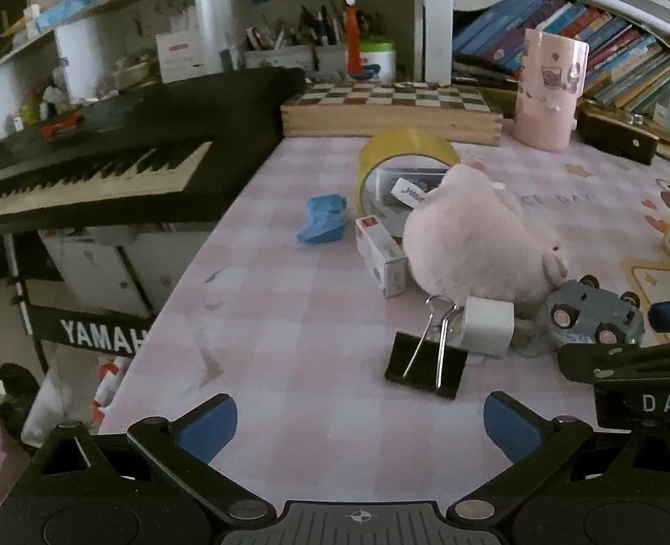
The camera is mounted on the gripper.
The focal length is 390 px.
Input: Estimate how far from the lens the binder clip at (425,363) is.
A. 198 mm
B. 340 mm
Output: A
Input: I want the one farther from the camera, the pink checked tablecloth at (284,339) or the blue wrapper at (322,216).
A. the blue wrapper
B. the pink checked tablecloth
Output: A
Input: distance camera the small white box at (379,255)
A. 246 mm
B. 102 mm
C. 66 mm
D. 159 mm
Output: A
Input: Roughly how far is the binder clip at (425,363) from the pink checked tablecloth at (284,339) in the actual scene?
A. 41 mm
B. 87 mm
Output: B
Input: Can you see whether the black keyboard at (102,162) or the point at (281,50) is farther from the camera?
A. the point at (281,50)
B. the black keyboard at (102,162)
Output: A
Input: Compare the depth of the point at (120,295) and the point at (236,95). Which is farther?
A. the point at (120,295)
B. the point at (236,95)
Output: A
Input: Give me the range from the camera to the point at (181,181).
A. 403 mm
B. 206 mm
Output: A
